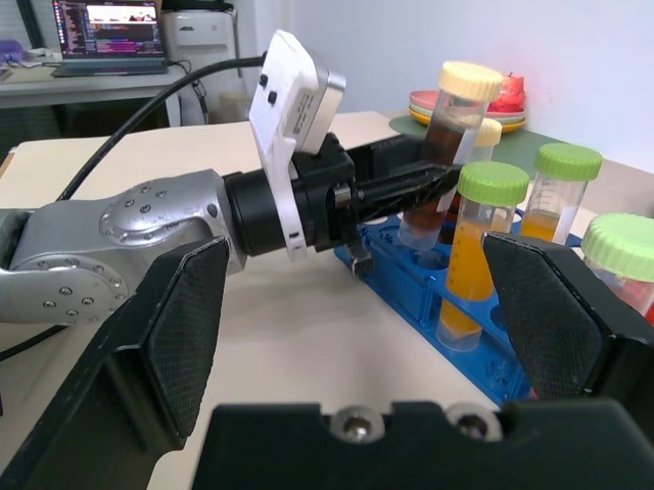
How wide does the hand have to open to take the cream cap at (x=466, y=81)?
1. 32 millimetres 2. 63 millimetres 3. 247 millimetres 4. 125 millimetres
1
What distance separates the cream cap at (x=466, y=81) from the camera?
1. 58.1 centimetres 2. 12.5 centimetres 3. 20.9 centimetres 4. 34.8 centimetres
3
